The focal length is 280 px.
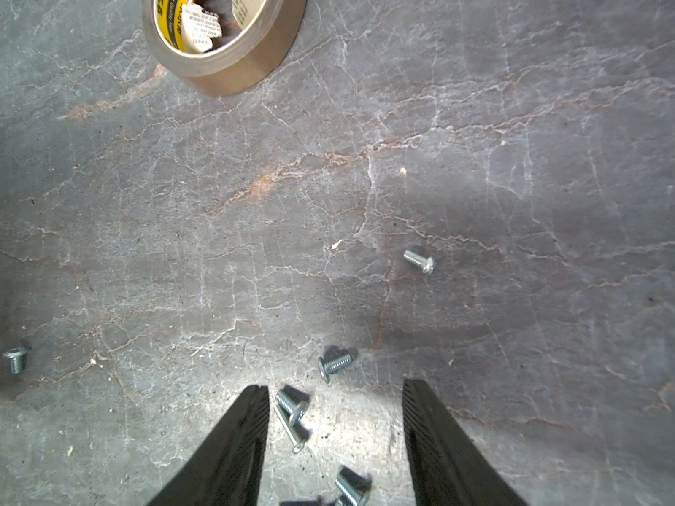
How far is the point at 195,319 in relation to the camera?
0.545 feet

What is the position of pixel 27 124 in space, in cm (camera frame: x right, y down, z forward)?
(-24.8, -9.6, 22.1)

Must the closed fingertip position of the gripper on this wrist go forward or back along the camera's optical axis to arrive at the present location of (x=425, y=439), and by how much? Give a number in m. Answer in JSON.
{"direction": "back", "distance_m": 0.022}

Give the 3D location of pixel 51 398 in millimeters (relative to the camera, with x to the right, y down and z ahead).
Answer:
(-193, 91, 192)

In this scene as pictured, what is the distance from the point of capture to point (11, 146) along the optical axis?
0.224 metres

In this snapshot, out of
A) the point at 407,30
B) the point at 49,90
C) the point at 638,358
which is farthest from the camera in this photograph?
the point at 49,90

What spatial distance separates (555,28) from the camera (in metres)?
0.127

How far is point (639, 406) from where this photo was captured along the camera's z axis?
0.111 meters

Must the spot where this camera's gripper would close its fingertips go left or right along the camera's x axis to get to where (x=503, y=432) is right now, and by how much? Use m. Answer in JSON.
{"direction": "right", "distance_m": 0.070}

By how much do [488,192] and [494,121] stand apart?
0.032 meters

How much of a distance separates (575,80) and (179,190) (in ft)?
0.701

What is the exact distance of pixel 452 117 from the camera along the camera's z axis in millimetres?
136

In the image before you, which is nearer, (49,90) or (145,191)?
(145,191)

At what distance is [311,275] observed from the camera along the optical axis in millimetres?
149

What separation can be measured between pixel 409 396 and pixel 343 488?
77 millimetres

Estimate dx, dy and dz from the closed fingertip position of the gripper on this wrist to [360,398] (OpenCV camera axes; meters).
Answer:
(0.011, 0.017, 0.042)

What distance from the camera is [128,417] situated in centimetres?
17.4

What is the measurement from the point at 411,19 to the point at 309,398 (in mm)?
189

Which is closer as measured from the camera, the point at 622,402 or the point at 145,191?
the point at 622,402

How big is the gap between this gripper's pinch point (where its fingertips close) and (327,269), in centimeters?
6.5

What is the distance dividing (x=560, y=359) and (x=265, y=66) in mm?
198

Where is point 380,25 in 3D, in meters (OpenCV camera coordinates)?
(0.023, -0.114, 0.149)

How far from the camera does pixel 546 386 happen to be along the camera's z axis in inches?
4.70

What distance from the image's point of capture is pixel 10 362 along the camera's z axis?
0.205 metres

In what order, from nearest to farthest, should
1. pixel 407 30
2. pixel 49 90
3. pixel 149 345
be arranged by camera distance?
pixel 407 30 → pixel 149 345 → pixel 49 90

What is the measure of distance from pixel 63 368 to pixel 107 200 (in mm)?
110

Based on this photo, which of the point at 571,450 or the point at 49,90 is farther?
the point at 49,90
